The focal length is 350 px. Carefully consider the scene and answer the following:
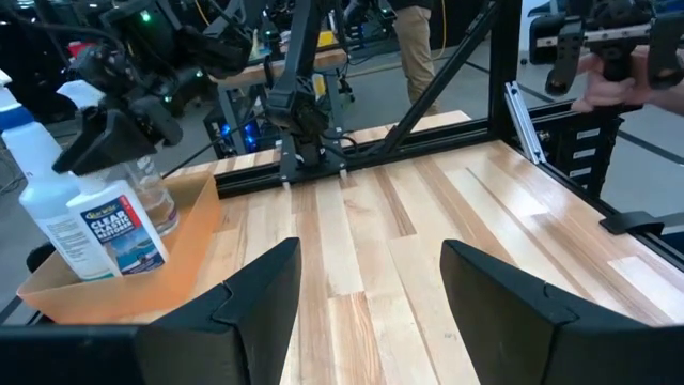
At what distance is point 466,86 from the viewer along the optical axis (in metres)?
3.505

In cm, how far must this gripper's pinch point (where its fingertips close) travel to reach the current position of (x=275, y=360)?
4.4

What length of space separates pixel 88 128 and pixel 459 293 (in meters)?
0.465

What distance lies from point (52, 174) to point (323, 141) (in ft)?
1.452

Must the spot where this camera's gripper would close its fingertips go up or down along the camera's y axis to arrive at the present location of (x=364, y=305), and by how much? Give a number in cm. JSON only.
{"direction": "down", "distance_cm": 10.3}

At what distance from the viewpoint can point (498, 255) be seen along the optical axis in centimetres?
41.5

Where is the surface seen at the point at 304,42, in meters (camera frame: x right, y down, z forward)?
(-0.066, -0.253, 0.569)

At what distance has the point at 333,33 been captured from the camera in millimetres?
2118

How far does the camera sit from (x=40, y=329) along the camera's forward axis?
3.4 cm

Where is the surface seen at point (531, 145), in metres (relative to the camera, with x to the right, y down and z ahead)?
(0.316, -0.084, 0.581)

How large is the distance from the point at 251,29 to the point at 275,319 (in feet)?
1.653

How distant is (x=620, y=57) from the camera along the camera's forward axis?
40.3 centimetres

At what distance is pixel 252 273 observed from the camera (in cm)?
7.8

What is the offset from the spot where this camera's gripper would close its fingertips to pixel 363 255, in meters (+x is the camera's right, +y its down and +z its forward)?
(0.016, 0.059, 0.347)

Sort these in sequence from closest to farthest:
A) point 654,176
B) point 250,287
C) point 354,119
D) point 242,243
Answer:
point 250,287 → point 242,243 → point 654,176 → point 354,119

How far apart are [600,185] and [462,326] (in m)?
0.823

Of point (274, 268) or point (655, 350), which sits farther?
point (274, 268)

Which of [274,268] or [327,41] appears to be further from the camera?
[327,41]

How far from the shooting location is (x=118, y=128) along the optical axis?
1.196ft

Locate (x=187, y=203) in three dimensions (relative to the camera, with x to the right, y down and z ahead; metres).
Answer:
(-0.285, 0.014, 0.627)

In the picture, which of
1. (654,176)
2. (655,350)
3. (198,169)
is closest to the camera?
(655,350)

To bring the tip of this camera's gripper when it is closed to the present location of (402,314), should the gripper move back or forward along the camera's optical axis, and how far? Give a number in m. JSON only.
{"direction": "forward", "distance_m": 0.257}

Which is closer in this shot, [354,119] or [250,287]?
[250,287]

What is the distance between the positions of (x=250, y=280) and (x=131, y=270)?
17.73 inches

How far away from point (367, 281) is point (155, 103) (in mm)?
308

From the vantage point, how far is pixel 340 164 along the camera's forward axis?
0.641 m

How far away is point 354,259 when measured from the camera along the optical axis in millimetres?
454
